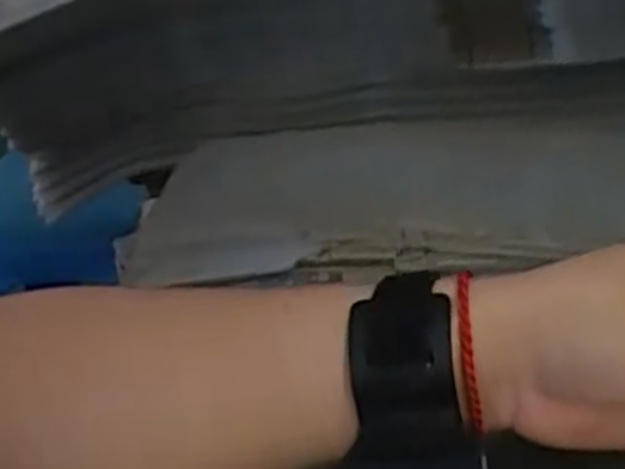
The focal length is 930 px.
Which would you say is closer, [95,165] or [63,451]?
[63,451]

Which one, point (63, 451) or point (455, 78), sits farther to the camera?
point (455, 78)

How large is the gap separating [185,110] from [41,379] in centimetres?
28.0

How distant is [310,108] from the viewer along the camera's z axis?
58.5cm

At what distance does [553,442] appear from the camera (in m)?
0.334

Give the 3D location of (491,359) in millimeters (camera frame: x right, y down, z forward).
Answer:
(61, 42, 313)

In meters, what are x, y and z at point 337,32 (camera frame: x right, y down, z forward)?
(0.015, -0.118, 0.541)

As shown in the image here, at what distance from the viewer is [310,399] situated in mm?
335

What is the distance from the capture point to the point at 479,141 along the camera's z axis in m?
0.594

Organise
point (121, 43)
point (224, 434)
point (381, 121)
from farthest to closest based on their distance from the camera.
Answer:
1. point (381, 121)
2. point (121, 43)
3. point (224, 434)

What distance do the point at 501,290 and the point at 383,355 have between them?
0.157 ft

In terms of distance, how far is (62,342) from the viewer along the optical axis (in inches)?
13.48

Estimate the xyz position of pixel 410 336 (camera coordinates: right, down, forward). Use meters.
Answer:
(0.034, 0.035, 0.322)

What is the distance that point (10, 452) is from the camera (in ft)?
1.131

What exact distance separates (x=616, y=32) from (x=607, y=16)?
13 mm

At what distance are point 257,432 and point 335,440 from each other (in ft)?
0.092

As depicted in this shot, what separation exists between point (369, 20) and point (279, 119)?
0.092m

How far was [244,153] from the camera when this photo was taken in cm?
59.6

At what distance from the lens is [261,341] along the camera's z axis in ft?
1.111

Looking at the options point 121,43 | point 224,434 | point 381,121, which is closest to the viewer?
point 224,434

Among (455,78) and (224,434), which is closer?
(224,434)

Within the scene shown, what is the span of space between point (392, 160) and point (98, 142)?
0.603 feet

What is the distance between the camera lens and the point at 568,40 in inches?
22.88
